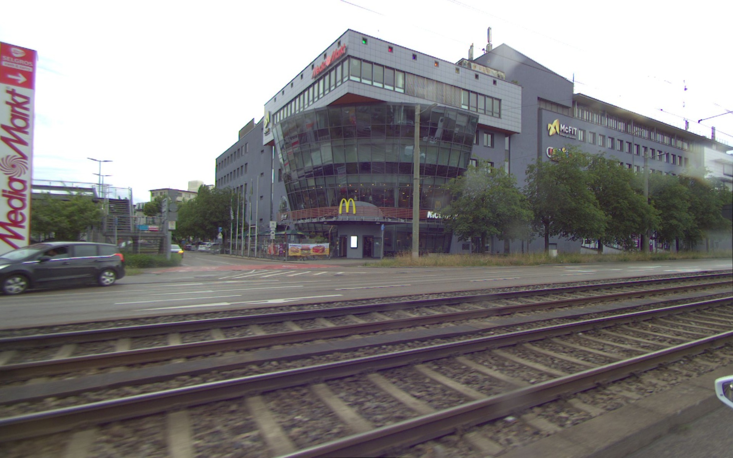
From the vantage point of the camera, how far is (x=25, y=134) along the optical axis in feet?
54.7

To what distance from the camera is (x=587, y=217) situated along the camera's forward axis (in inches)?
1275

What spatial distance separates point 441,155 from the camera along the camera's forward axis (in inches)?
1610

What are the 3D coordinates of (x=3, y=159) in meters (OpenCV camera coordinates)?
(-15.78, -3.01, 16.21)

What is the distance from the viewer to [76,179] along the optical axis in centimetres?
2783

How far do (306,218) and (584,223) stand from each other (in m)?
26.0

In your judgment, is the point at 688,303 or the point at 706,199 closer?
the point at 688,303

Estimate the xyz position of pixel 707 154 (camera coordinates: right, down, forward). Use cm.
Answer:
(6788, -1485, 7538)

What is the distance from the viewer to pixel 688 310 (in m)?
7.98

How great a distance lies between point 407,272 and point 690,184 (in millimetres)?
49460

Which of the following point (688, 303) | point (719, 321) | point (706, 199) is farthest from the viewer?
point (706, 199)

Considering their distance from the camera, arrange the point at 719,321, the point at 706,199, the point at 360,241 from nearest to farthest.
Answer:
the point at 719,321 → the point at 360,241 → the point at 706,199

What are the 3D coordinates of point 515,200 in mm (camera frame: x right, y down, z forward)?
(11667, -2398, 29976)

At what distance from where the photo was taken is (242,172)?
222 feet

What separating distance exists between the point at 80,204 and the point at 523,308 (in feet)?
84.2

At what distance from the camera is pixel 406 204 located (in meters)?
40.6

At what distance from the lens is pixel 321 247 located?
34842mm

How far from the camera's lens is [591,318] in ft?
21.8

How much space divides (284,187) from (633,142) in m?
59.1

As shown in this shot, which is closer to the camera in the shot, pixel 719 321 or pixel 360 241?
pixel 719 321

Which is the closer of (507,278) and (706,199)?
(507,278)

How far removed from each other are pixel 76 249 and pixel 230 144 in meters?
66.1

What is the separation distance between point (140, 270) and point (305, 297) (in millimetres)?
16443
